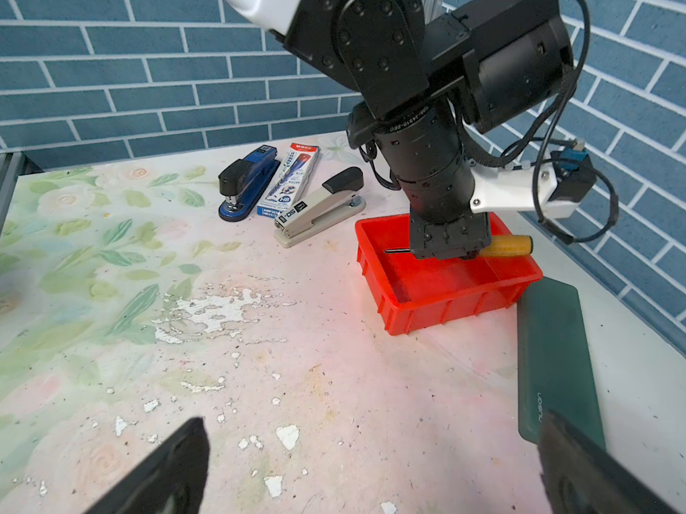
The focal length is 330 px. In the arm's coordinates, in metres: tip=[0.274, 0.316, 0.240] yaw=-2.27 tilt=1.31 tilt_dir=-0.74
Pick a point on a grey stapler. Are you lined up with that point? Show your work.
Grey stapler: pixel (319, 208)
Where the gripper would land if lowered vertically: below the picture
Gap right in the picture ≈ -0.031 m
Gap up in the picture ≈ 0.334 m
Picture right, in the arm's axes = (cos(yaw), sin(yaw)) = (cos(-2.27), sin(-2.27)) = (-0.644, -0.765)
Picture up, in the arm's axes = (-sin(yaw), cos(yaw)) = (0.765, -0.644)
Move = gap right * picture right + gap up * picture up = -0.031 * (-0.644, -0.765) + 0.334 * (0.765, -0.644) = (0.275, -0.191) m
Goal = tip + move = (0.274, 0.316) + (0.275, -0.191) = (0.549, 0.125) m
Distance to move = sqrt(0.275^2 + (-0.191)^2) = 0.335 m
Lined up (within 0.02 m)? 0.335 >= 0.02, so no
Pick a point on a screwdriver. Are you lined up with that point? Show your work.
Screwdriver: pixel (509, 245)
Where the gripper would land if lowered vertically: below the picture
Gap right in the picture ≈ 0.148 m
Gap up in the picture ≈ 0.182 m
Picture right, in the arm's axes = (cos(yaw), sin(yaw)) = (cos(-2.27), sin(-2.27)) = (-0.644, -0.765)
Picture up, in the arm's axes = (-sin(yaw), cos(yaw)) = (0.765, -0.644)
Move = gap right * picture right + gap up * picture up = 0.148 * (-0.644, -0.765) + 0.182 * (0.765, -0.644) = (0.044, -0.230) m
Goal = tip + move = (0.274, 0.316) + (0.044, -0.230) = (0.318, 0.086) m
Distance to move = sqrt(0.044^2 + (-0.230)^2) = 0.234 m
Lined up (within 0.02 m)? 0.234 >= 0.02, so no
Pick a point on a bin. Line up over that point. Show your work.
Bin: pixel (445, 300)
Where the gripper would land if lowered vertically: below the picture
Gap right in the picture ≈ 0.114 m
Gap up in the picture ≈ 0.183 m
Picture right, in the arm's axes = (cos(yaw), sin(yaw)) = (cos(-2.27), sin(-2.27)) = (-0.644, -0.765)
Picture up, in the arm's axes = (-sin(yaw), cos(yaw)) = (0.765, -0.644)
Move = gap right * picture right + gap up * picture up = 0.114 * (-0.644, -0.765) + 0.183 * (0.765, -0.644) = (0.067, -0.205) m
Goal = tip + move = (0.274, 0.316) + (0.067, -0.205) = (0.341, 0.111) m
Distance to move = sqrt(0.067^2 + (-0.205)^2) = 0.216 m
Lined up to begin with (within 0.02 m)? 0.216 >= 0.02, so no
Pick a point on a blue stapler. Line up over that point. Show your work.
Blue stapler: pixel (243, 182)
Where the gripper would land if lowered vertically: below the picture
Gap right in the picture ≈ -0.146 m
Gap up in the picture ≈ 0.375 m
Picture right, in the arm's axes = (cos(yaw), sin(yaw)) = (cos(-2.27), sin(-2.27)) = (-0.644, -0.765)
Picture up, in the arm's axes = (-sin(yaw), cos(yaw)) = (0.765, -0.644)
Move = gap right * picture right + gap up * picture up = -0.146 * (-0.644, -0.765) + 0.375 * (0.765, -0.644) = (0.381, -0.130) m
Goal = tip + move = (0.274, 0.316) + (0.381, -0.130) = (0.655, 0.186) m
Distance to move = sqrt(0.381^2 + (-0.130)^2) = 0.403 m
Lined up to begin with (within 0.02 m)? 0.403 >= 0.02, so no
